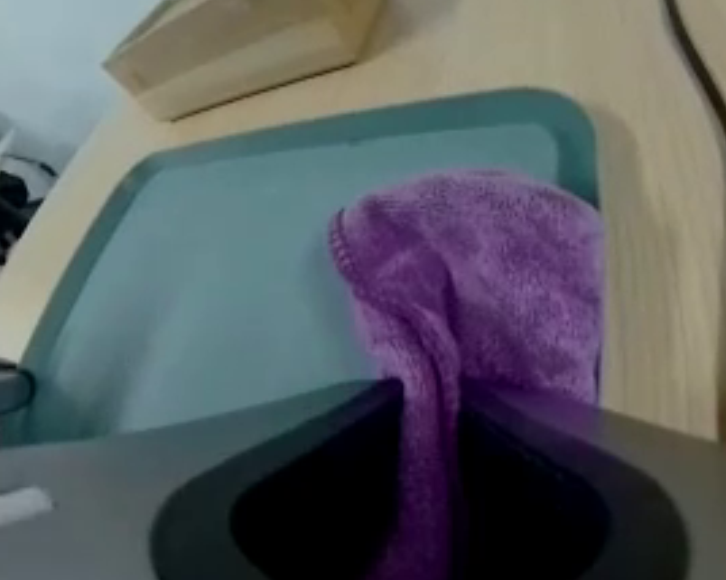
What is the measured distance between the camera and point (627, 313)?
0.359ft

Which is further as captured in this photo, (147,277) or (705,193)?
(147,277)

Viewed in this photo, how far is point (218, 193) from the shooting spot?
0.820ft

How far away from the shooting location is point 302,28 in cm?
22.3

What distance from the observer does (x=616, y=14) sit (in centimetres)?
15.1

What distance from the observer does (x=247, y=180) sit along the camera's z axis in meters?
0.239

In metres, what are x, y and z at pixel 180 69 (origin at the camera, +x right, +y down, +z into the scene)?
(-0.149, -0.162, 0.281)

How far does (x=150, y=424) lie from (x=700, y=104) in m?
0.278

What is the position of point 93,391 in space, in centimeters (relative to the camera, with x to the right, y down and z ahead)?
(-15.5, 6.4, 22.7)

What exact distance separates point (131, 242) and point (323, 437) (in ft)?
0.848

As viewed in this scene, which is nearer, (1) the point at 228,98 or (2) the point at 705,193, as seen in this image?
(2) the point at 705,193

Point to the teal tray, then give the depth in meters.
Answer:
(226, 250), 0.219 meters

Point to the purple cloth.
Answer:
(483, 272)

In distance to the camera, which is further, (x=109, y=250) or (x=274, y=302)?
(x=109, y=250)

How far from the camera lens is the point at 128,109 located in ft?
1.498

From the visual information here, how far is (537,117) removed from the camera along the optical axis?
14.9cm

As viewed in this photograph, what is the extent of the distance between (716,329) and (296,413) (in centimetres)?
11.4

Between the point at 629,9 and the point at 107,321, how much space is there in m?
0.356

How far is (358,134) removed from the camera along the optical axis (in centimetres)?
20.2
